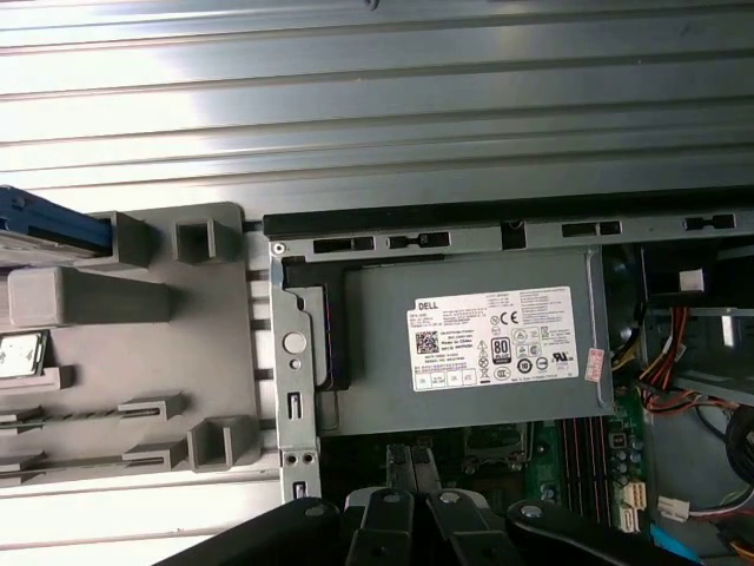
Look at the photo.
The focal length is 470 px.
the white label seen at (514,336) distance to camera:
0.22m
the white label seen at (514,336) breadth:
0.04m
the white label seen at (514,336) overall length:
0.08m
